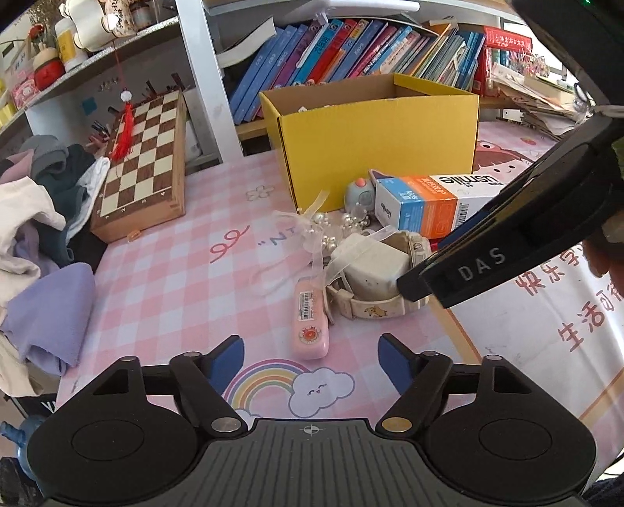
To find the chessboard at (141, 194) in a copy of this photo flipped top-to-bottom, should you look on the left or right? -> left
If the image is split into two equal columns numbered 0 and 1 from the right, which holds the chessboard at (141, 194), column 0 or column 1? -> column 1
